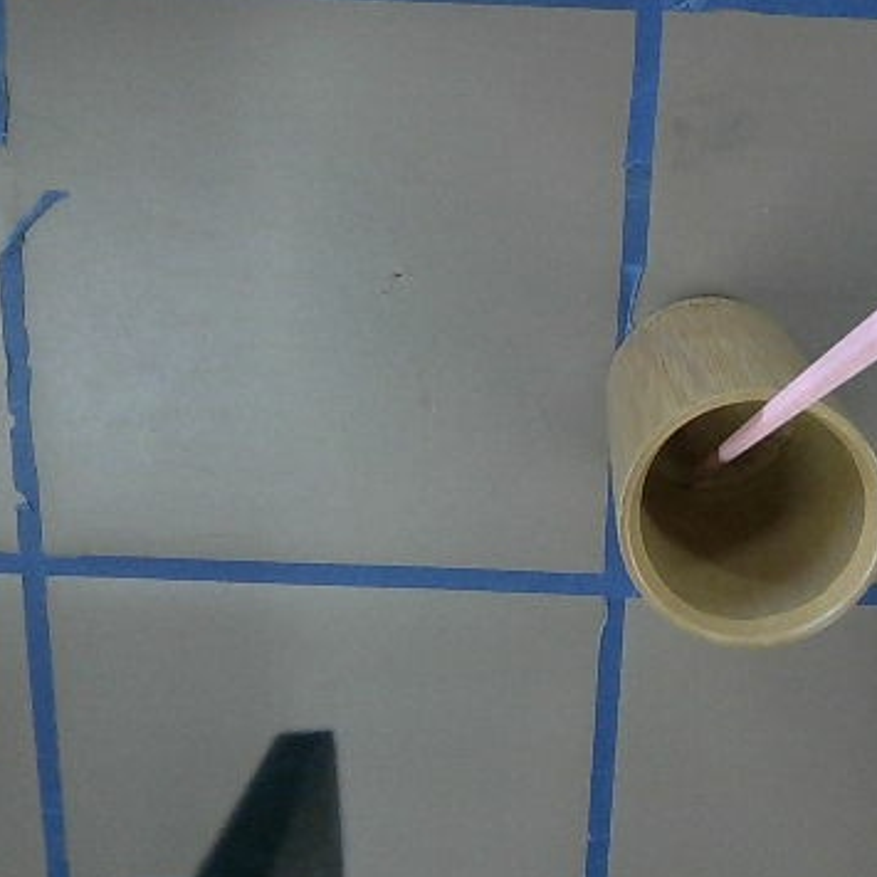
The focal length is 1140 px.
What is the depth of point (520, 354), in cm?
45.5
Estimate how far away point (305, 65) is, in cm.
42.7
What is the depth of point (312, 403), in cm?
46.0
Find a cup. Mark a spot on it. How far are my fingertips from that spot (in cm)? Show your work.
Where the fingertips would meet: pixel (682, 755), depth: about 16.0 cm
Cup: pixel (752, 549), depth: about 39.6 cm
Ahead = object depth - fingertip depth = 39.6 - 16.0 = 23.6 cm
Right of the fingertips: about 4.0 cm
Down from the fingertips: about 1.8 cm
Distance = sqrt(ahead^2 + right^2 + down^2) = sqrt(23.6^2 + 4.0^2 + 1.8^2) = 24.0 cm
